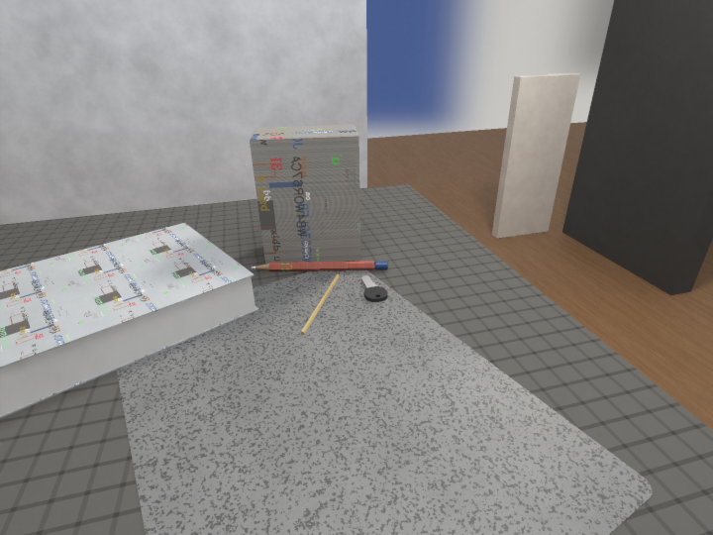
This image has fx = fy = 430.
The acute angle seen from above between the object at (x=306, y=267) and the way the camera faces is 90°.
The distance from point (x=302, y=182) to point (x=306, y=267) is 0.073 m.
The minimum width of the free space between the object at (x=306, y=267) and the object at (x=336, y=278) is 0.009 m.
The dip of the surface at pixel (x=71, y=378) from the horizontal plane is 89°.
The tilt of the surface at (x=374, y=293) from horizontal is 2°.
